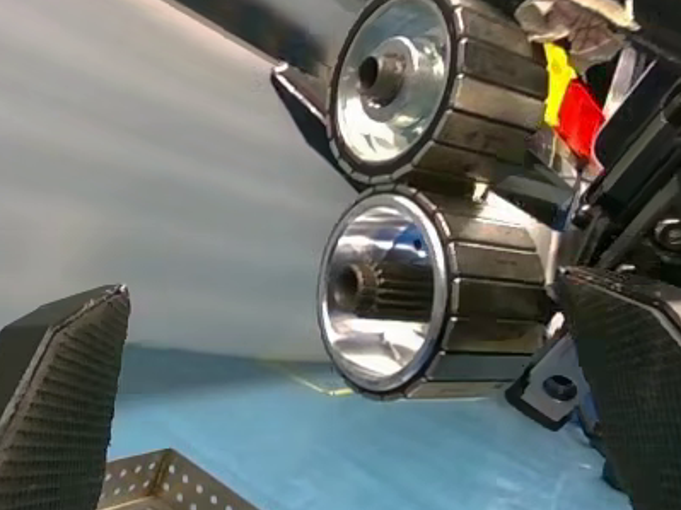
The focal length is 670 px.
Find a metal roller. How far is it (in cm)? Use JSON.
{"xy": [432, 297], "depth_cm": 13.4}
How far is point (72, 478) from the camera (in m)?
0.08
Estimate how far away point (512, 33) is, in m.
0.12
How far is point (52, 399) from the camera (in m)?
0.07
